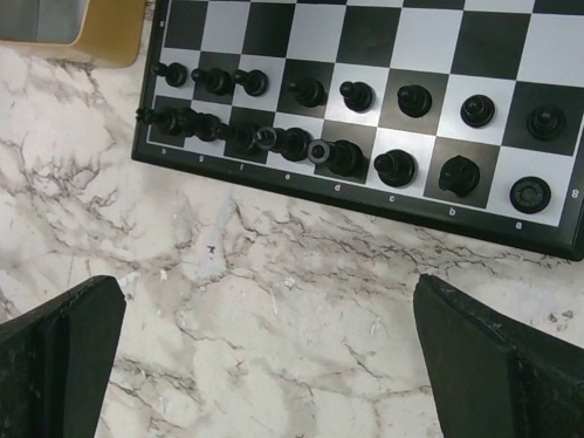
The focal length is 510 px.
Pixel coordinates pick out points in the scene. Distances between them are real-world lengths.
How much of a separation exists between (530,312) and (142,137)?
264 millimetres

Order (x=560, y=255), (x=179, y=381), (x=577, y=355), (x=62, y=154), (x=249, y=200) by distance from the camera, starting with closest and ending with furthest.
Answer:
1. (x=577, y=355)
2. (x=560, y=255)
3. (x=249, y=200)
4. (x=179, y=381)
5. (x=62, y=154)

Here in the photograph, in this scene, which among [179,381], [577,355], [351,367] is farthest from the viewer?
[179,381]

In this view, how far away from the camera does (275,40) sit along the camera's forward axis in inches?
11.87

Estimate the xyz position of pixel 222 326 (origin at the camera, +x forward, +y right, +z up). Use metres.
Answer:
(0.343, -0.047, -0.072)

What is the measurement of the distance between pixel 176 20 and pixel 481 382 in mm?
308

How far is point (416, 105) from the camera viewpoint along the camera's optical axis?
0.851ft

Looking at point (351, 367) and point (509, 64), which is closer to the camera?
point (509, 64)

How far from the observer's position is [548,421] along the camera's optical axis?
0.074 metres

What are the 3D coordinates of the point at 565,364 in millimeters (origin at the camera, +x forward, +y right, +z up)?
(80, 43, -23)

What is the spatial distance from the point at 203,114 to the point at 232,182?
0.150 ft

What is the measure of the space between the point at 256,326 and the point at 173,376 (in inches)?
3.22

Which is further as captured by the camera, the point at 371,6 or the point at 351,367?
the point at 351,367

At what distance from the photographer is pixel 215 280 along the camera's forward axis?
0.344 metres

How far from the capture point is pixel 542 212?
241 mm

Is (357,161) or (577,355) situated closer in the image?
(577,355)

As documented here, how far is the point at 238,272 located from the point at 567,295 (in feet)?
0.628

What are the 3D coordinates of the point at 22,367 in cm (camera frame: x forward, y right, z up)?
(9.3, -5.0, -2.7)

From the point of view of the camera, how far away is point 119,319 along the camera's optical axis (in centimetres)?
14.8

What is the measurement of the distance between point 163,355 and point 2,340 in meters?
0.286

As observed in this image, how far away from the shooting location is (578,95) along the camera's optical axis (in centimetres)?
23.3

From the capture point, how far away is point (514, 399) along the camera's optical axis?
0.085 meters

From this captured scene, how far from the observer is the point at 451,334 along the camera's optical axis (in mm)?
116
